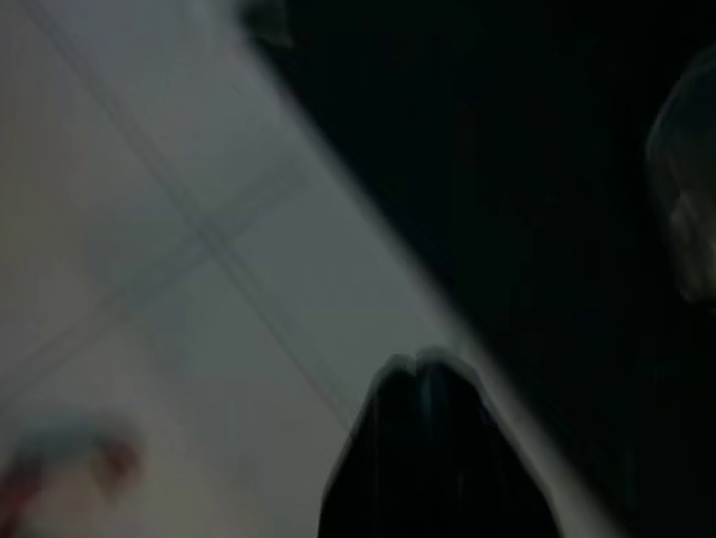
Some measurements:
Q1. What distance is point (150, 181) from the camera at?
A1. 0.824 meters

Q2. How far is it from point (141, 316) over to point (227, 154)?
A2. 0.281 meters

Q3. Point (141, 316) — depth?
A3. 0.878 meters

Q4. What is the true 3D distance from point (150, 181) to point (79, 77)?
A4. 0.168 meters

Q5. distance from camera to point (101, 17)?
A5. 0.776 meters

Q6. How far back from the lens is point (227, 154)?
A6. 0.797 meters

